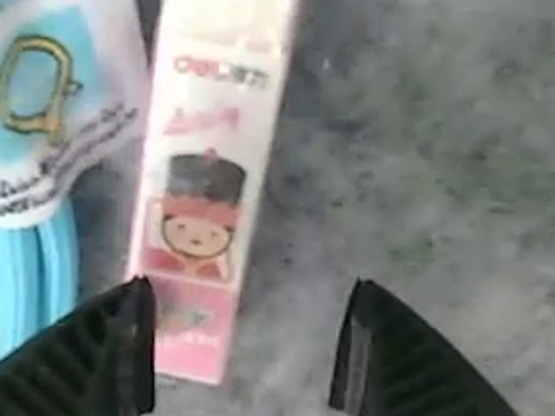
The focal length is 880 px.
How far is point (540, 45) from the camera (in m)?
0.122
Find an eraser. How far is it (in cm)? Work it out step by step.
Pixel: (231, 10)
Edge pixels: (142, 155), (263, 178)
Apparent size = √((263 − 142)² + (178 − 155)²) = 123 px
Actual size ≈ 1.7 cm
Depth = focal length × actual size ÷ apparent size = 880 × 1.7 ÷ 123 = 12.2 cm
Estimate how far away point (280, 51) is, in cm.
11.5
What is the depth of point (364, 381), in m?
0.117
